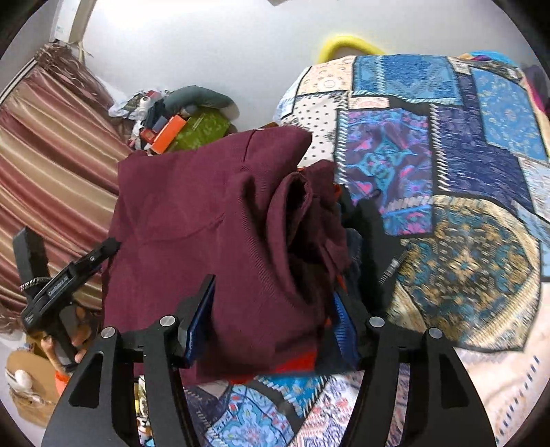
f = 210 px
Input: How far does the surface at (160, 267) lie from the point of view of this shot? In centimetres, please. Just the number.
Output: 15.8
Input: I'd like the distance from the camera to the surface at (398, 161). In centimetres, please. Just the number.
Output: 26.2
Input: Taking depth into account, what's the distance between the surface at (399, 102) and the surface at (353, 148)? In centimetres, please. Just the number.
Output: 14.8
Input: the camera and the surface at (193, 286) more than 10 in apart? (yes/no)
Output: No
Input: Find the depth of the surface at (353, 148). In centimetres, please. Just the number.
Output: 34.2
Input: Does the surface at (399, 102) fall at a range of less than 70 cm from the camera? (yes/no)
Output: Yes
